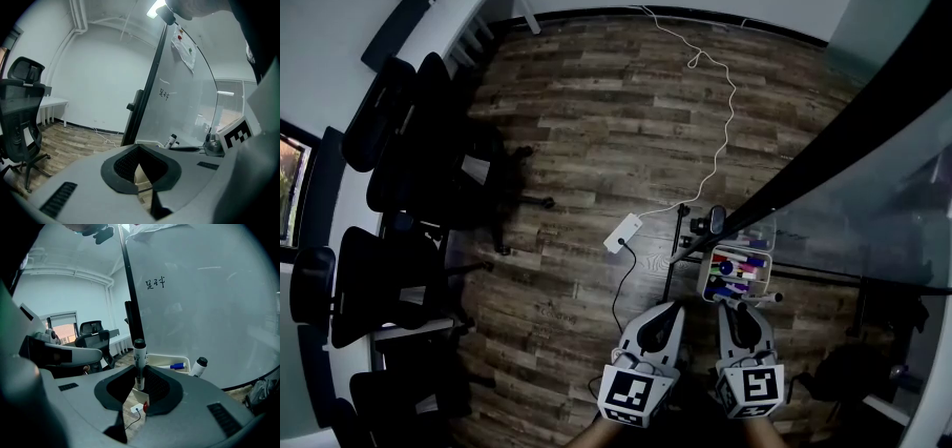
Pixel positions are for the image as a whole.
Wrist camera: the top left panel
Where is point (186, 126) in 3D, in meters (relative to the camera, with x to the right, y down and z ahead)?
(0.281, 0.081, 0.337)

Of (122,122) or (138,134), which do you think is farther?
(122,122)

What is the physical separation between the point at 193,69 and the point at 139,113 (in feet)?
1.317

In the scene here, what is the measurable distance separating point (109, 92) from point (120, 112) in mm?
664

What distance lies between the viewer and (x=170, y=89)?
236 millimetres

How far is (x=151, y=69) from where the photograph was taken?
19.7 centimetres

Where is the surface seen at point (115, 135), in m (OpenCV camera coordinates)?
(-0.755, 0.728, 1.976)

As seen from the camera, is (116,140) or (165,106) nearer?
(165,106)

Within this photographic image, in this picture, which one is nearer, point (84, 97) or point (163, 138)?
point (163, 138)

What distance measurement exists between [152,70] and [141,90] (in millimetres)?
87

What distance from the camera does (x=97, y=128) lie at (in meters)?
1.773

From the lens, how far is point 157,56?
18.9 cm

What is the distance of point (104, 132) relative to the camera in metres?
1.872

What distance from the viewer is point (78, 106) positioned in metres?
1.446

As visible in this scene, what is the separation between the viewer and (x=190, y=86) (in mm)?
285

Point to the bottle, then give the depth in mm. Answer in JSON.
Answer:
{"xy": [172, 140], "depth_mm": 140}

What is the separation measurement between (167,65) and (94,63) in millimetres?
2065

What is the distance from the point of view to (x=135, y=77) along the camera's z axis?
1841 mm
